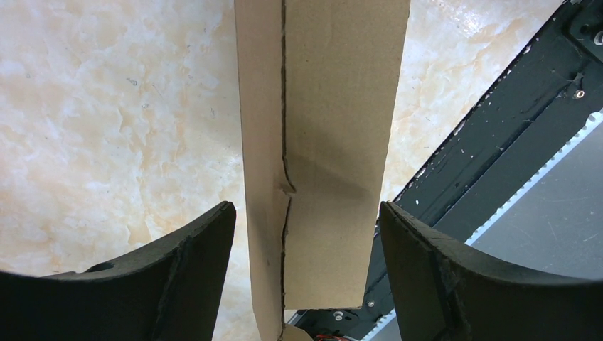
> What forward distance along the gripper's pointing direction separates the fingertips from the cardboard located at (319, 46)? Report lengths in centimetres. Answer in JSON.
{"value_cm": 3.5}
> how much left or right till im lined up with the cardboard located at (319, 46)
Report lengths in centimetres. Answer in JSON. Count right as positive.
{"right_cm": 0.5}
